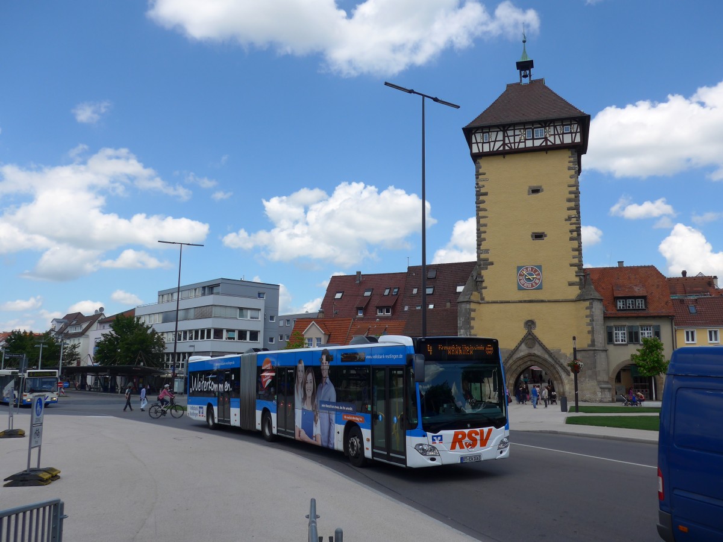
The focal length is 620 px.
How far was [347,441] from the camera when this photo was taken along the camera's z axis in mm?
13781

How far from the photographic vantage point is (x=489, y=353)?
12484 mm

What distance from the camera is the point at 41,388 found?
141ft

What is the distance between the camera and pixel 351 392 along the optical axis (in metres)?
13.7

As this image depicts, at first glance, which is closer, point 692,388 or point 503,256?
point 692,388

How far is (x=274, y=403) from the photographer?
18.2 metres

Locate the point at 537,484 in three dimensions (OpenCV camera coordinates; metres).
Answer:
(3.11, 3.77, 10.99)

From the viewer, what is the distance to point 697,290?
6631 centimetres

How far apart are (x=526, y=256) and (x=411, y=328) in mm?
15855

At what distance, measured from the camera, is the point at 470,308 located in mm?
41562

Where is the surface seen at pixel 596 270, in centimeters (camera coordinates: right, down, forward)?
(2049, -8, 5434)

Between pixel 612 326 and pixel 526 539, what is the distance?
4583 centimetres

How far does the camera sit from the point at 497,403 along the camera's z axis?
12.2 m

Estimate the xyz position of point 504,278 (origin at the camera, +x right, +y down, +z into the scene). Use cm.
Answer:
(963, 51, 4188)

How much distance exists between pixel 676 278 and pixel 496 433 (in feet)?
218

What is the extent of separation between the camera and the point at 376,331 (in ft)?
191

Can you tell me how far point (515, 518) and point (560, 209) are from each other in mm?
35432

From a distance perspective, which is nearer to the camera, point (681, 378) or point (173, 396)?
point (681, 378)

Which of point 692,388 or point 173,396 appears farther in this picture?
point 173,396

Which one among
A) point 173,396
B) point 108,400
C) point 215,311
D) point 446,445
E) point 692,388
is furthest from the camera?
point 215,311

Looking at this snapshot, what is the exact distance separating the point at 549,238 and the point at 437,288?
20.3 m

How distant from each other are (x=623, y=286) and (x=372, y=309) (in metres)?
24.0

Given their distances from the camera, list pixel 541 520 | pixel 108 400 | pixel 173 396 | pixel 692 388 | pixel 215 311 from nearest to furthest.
pixel 692 388 < pixel 541 520 < pixel 173 396 < pixel 108 400 < pixel 215 311
